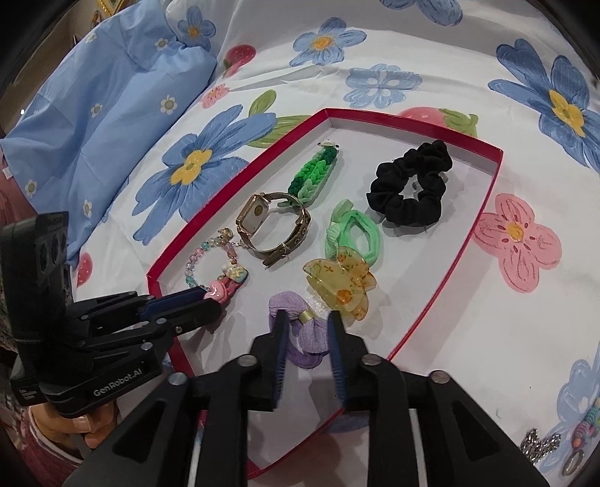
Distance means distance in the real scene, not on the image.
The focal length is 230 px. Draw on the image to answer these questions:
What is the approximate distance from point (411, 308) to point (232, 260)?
0.149 metres

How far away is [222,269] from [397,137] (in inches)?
8.43

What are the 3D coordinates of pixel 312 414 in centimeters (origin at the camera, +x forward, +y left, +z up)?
(11.2, -0.5, -9.2)

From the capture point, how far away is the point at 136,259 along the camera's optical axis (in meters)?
0.248

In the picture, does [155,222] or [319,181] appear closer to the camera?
[319,181]

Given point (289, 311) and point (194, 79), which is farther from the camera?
point (194, 79)

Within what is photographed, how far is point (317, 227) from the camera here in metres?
0.184

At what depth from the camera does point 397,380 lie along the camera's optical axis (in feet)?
0.216

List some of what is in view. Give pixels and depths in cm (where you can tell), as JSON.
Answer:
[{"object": "soft purple hair tie", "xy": [296, 330]}, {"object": "red-rimmed tray", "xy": [459, 193], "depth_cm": 14.8}]

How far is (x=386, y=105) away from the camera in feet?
0.756

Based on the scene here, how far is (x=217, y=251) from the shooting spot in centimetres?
21.1

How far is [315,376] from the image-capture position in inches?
4.92

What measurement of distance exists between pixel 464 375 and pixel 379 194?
0.432ft

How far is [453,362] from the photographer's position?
3.98 inches

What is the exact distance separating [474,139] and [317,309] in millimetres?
190

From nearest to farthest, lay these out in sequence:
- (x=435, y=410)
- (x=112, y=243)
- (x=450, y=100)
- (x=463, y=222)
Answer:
(x=435, y=410), (x=463, y=222), (x=450, y=100), (x=112, y=243)

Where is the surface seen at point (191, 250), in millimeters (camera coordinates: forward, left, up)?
(222, 119, 8)

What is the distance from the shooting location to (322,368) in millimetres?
126
